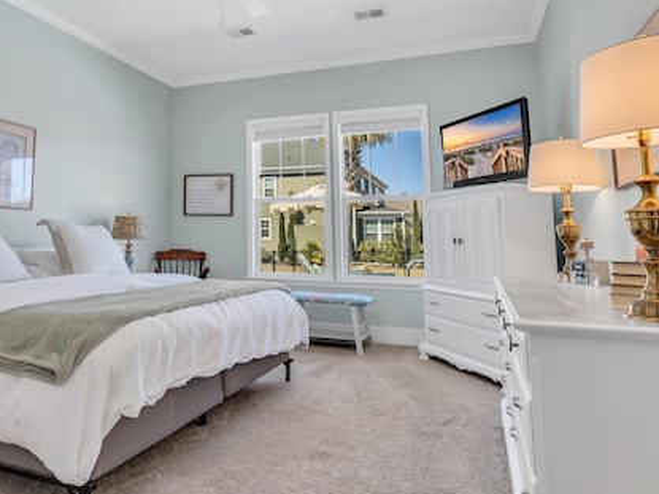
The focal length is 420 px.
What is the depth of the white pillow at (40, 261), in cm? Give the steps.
Edge pixels: (16, 251), (64, 273)
Real size: about 39.6 cm
Size in pixels = sqrt((64 - 16)^2 + (273 - 251)^2) = 53 px
Distance = focal length * real size / size in pixels = 420 * 39.6 / 53 = 313.8 cm
